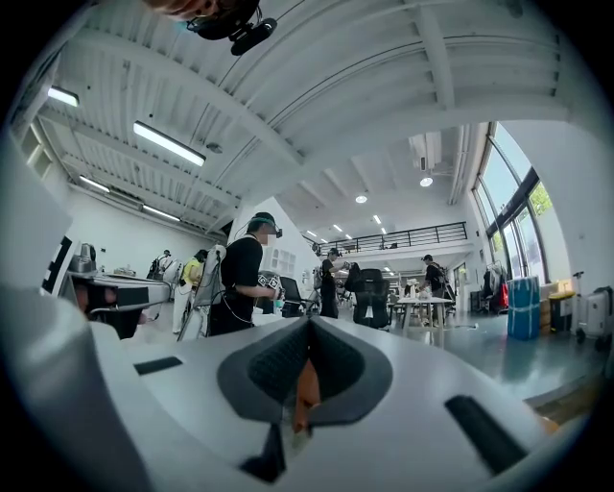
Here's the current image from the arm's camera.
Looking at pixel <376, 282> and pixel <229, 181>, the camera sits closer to pixel <376, 282>.
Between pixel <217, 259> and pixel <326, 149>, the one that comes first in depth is pixel <217, 259>.
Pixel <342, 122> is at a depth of 1.4m.
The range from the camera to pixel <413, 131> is 1.1m.
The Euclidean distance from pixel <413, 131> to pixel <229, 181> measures 3.1m.
